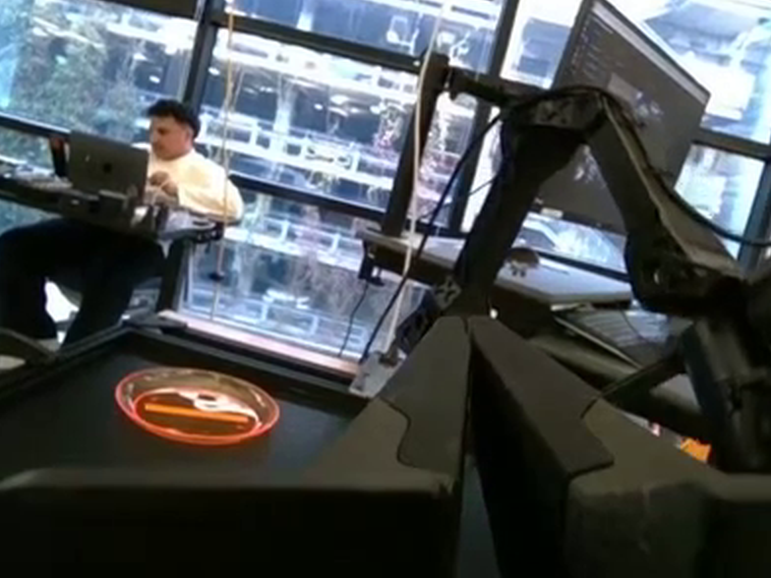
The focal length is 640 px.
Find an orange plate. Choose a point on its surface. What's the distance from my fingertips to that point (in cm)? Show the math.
Where the fingertips would meet: at (462, 342), depth ≈ 11.0 cm
Orange plate: at (197, 407), depth ≈ 63.6 cm
Ahead = object depth - fingertip depth = 63.6 - 11.0 = 52.6 cm
Right of the fingertips ≈ -21.6 cm
Down from the fingertips ≈ 15.8 cm
Distance = sqrt(ahead^2 + right^2 + down^2) = sqrt(52.6^2 + (-21.6)^2 + 15.8^2) = 59.0 cm
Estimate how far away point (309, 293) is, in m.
3.154
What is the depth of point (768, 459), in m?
0.374
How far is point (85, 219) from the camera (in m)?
1.939
